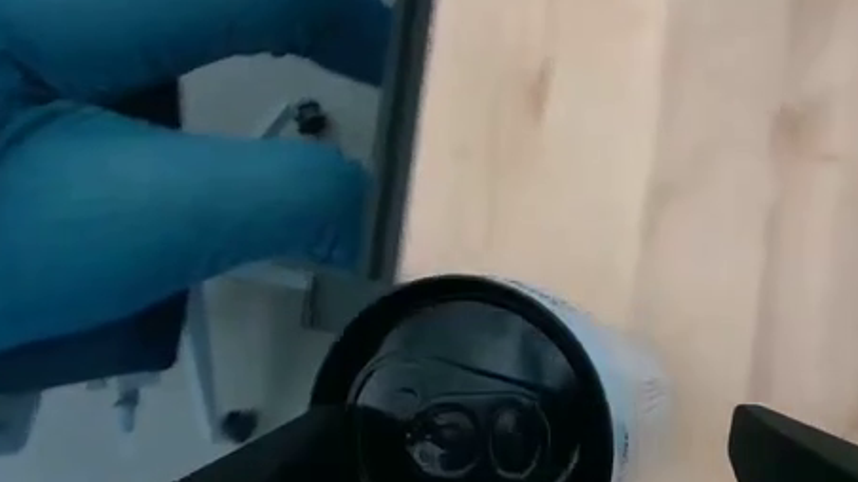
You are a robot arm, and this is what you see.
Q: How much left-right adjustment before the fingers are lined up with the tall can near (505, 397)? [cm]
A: 0.7 cm left
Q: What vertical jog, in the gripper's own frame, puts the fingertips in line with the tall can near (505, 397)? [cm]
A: 0.9 cm up
